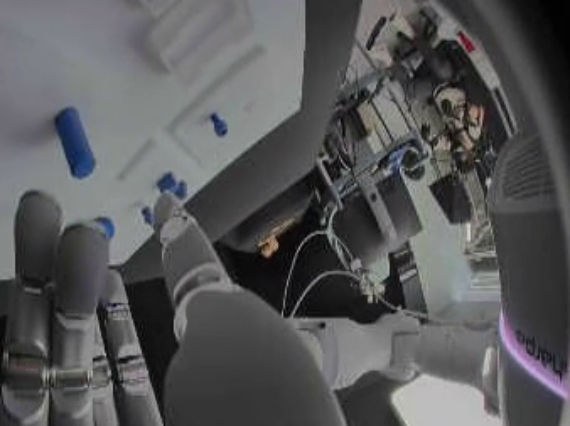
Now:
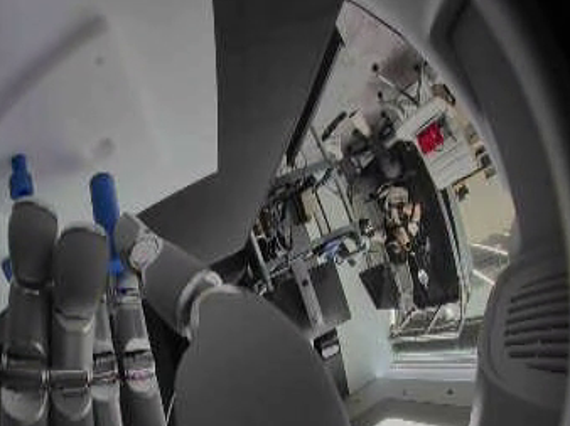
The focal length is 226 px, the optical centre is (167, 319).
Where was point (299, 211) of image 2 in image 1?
[358, 126]
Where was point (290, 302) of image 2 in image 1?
[361, 218]
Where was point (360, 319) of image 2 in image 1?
[433, 232]
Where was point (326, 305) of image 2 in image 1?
[397, 219]
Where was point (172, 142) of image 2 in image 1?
[279, 97]
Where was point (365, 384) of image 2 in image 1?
[444, 308]
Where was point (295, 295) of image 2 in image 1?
[366, 211]
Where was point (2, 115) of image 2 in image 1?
[212, 92]
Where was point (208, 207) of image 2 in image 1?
[292, 136]
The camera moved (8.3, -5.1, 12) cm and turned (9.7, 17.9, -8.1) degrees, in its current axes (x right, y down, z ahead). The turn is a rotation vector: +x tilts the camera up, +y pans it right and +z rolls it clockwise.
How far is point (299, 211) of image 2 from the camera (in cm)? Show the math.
Match in image 1: (358, 126)
Lens distortion: too large to triangulate
Estimated depth ≈ 112.9 cm
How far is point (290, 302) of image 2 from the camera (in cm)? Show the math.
Match in image 1: (361, 218)
Lens distortion: too large to triangulate
Estimated depth ≈ 114.1 cm
